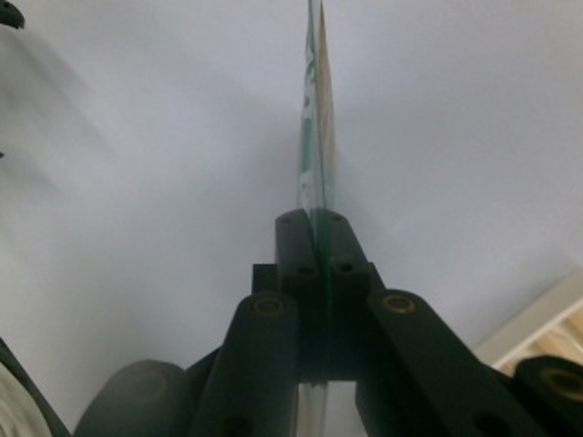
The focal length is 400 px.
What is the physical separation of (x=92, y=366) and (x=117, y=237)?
10.6cm

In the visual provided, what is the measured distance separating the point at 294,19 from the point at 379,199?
0.143 meters

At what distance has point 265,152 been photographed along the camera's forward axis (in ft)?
0.945

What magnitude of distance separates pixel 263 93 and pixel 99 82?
133 millimetres

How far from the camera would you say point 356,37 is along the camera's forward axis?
0.927 feet

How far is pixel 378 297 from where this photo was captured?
76mm

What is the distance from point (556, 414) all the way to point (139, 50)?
329mm

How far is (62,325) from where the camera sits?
30.8cm

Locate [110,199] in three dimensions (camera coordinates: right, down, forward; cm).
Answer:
(-14.3, -1.5, 30.4)

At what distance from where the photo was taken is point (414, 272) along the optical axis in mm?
283

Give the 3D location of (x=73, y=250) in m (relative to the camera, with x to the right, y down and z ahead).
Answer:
(-0.174, 0.026, 0.307)

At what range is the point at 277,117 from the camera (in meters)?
0.287

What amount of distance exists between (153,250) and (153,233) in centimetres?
1.3

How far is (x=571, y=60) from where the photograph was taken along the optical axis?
0.271 metres

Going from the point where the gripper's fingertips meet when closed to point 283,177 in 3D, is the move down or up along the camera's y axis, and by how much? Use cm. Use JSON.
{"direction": "up", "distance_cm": 3.8}

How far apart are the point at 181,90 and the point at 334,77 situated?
4.51 inches

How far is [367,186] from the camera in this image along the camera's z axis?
0.285 metres

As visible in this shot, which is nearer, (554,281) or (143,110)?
(554,281)

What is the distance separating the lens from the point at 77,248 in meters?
0.307

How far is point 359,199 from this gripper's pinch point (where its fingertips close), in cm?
18.0

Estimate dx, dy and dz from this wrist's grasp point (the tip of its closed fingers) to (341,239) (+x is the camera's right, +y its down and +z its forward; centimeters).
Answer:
(0.9, -0.3, -1.3)

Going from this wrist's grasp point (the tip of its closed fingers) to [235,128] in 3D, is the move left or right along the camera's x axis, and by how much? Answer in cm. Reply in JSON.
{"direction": "left", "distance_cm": 4.4}

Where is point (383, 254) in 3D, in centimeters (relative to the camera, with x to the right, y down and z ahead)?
(6.5, 2.5, 28.4)

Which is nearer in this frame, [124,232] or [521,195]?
[521,195]
